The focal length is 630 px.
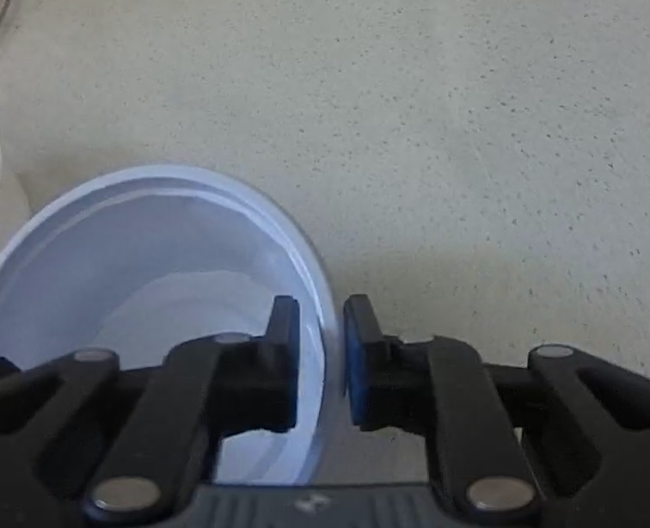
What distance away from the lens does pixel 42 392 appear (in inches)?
3.23

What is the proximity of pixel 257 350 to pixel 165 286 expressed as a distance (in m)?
0.097

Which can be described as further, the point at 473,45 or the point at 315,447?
the point at 473,45

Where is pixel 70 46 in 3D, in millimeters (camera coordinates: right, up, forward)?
(-128, 105, 285)

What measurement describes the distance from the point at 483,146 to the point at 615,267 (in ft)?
0.205

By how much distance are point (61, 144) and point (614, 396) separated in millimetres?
249

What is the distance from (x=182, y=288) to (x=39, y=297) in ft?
0.145

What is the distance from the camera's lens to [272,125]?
23.8 centimetres

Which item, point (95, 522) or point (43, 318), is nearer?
point (95, 522)

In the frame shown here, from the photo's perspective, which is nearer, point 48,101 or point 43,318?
point 43,318

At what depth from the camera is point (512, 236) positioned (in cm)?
20.0

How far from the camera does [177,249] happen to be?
18.7cm

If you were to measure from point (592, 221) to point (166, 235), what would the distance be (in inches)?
5.30

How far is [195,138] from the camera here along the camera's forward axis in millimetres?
244

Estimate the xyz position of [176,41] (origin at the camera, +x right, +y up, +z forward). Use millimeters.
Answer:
(-67, 98, 267)

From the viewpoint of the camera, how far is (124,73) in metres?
0.268

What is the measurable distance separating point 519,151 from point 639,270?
0.058 metres

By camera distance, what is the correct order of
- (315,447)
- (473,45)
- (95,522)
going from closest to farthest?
(95,522), (315,447), (473,45)

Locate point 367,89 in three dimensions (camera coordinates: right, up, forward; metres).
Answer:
(0.016, 0.065, 0.233)

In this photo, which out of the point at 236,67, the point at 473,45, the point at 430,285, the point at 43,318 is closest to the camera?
the point at 43,318

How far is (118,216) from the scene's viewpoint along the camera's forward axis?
0.177 meters

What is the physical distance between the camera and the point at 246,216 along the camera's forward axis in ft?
0.530

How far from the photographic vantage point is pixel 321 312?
0.138 meters
